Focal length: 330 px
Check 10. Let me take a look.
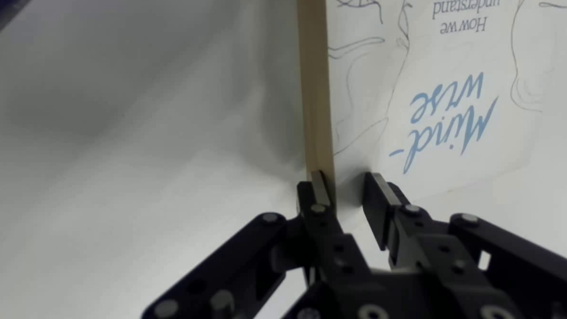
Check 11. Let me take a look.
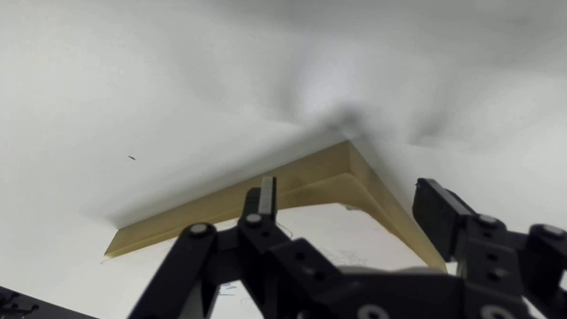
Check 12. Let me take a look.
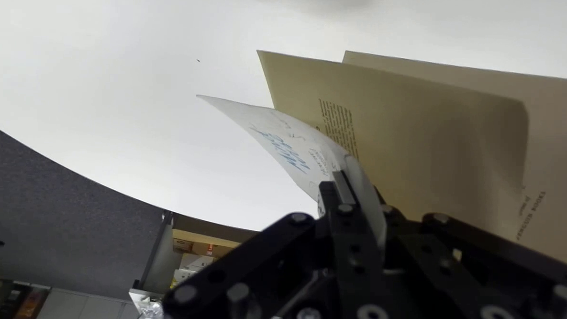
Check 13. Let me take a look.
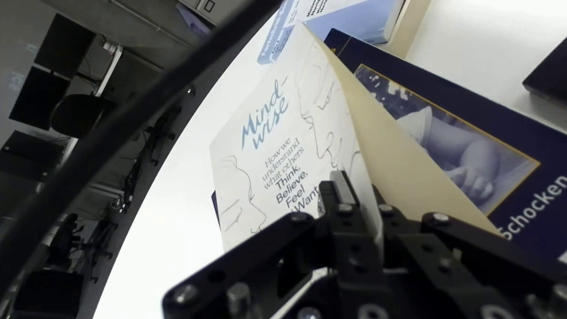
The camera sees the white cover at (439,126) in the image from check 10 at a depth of 17.3 cm.
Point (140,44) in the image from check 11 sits 14.9 cm from the camera.
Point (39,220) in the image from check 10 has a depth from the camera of 14.0 cm.
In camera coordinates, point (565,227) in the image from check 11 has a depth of 20.0 cm.
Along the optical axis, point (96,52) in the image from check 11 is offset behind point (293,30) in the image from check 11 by 2.3 cm.
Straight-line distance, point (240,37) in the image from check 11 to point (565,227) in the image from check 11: 22.0 cm.
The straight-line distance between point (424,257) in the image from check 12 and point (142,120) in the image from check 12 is 54.5 cm.
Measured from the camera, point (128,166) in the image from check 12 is 68.1 cm away.
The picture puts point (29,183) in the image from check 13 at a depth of 321.4 cm.
